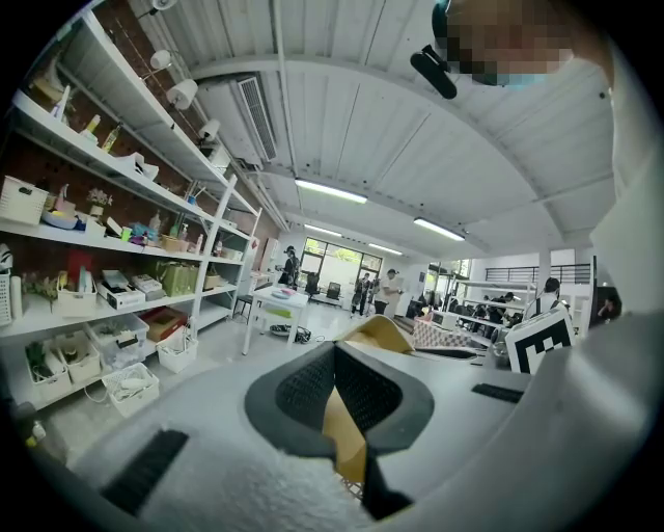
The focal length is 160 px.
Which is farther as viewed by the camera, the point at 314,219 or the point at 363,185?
the point at 314,219

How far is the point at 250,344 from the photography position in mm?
1849

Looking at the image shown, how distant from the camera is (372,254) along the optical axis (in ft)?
17.181

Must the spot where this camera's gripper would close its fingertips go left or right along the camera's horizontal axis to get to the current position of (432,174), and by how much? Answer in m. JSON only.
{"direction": "right", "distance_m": 1.418}

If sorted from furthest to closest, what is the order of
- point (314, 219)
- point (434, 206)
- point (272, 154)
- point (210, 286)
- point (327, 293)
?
point (327, 293) → point (314, 219) → point (434, 206) → point (272, 154) → point (210, 286)

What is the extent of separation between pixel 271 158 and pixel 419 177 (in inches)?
89.12

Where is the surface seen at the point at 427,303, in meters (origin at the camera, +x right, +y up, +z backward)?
(3.427, -1.410, -5.080)

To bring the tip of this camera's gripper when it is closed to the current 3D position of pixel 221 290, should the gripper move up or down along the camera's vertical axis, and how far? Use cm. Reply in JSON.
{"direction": "down", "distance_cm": 30.3}

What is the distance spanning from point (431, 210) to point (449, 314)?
6.650ft

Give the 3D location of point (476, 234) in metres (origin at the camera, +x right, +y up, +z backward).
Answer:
(3.394, 0.728, -2.903)

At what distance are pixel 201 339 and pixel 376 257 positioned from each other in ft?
16.405

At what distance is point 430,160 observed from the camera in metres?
1.630

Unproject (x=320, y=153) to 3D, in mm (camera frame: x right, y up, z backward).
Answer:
(-202, 1708, -2088)

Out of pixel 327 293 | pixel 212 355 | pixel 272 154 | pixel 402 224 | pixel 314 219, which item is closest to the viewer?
pixel 212 355

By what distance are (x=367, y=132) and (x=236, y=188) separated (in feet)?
8.207

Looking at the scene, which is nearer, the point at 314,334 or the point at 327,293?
the point at 314,334

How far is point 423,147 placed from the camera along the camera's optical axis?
1.467m

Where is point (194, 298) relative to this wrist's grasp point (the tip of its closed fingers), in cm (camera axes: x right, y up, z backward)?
(-150.1, -31.0, -123.1)

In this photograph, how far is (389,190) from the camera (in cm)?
259.6

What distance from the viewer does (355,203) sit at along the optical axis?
11.256 ft

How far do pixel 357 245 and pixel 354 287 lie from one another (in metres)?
1.412

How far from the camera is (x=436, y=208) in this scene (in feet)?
8.623

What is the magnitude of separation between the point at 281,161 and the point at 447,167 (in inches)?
105.75

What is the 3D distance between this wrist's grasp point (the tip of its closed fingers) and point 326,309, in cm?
528.7

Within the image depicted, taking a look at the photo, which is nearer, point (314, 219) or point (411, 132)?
point (411, 132)

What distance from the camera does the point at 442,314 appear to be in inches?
93.51

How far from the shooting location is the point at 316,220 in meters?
4.685
